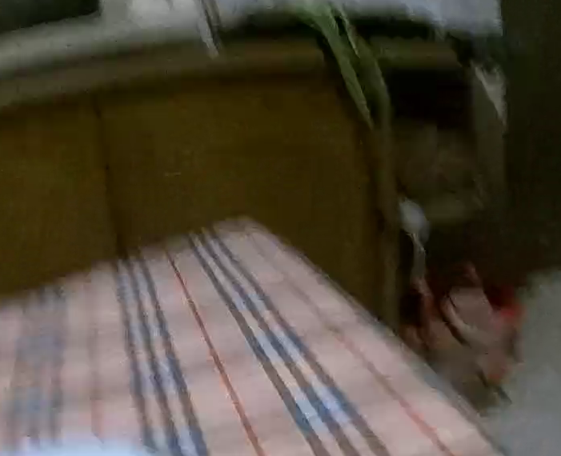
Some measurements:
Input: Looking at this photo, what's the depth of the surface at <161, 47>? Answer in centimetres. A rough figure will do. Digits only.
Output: 87
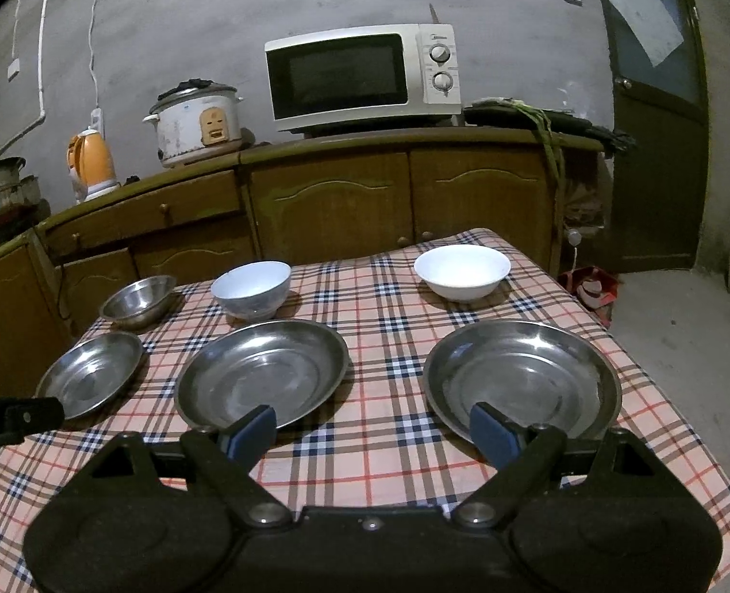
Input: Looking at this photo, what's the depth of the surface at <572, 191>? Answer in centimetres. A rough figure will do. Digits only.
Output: 93
